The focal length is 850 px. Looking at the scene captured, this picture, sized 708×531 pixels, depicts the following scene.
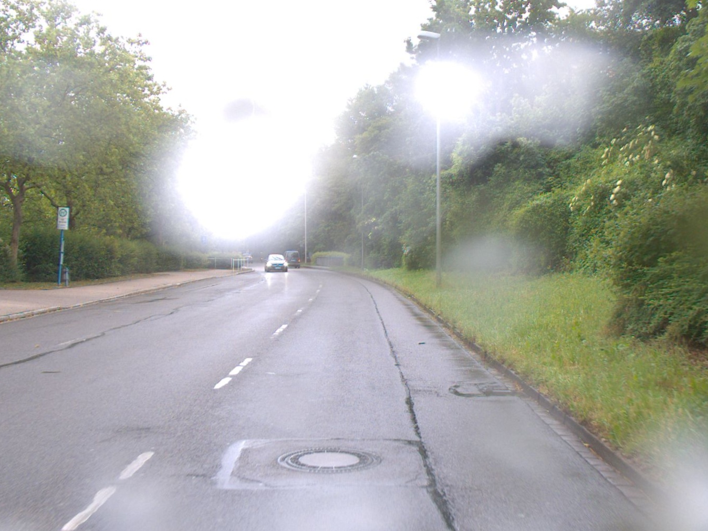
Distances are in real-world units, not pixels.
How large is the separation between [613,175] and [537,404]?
1997cm

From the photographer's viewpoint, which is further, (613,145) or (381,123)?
(381,123)

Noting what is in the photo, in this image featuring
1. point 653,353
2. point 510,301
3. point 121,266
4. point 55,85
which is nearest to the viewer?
point 653,353

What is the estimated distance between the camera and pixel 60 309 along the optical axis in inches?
1027

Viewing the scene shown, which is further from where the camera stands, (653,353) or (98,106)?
(98,106)

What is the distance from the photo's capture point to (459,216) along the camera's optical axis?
41.2m

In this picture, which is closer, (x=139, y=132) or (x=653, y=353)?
(x=653, y=353)

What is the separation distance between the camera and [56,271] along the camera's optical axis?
4062cm

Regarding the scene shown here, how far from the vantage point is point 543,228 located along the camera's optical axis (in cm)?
2836

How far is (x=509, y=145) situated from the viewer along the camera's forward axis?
129ft

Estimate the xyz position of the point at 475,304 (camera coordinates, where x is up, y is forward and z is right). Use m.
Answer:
(-0.88, 19.98, 2.88)

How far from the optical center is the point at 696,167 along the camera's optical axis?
86.7ft

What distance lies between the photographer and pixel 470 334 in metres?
14.9

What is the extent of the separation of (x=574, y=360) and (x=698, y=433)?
4.03 m

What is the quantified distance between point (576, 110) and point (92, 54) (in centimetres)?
2191

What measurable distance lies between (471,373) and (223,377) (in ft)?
10.6

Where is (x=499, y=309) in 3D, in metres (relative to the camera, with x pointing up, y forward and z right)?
(-0.87, 17.58, 3.02)

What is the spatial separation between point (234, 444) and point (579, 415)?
10.2 ft

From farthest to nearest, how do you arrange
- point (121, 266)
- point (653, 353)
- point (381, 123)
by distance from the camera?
point (381, 123), point (121, 266), point (653, 353)

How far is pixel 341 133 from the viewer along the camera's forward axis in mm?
70283

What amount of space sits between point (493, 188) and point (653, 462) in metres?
34.8

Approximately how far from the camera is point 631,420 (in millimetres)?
6523

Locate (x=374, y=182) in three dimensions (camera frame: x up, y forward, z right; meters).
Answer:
(5.84, 62.70, 1.51)
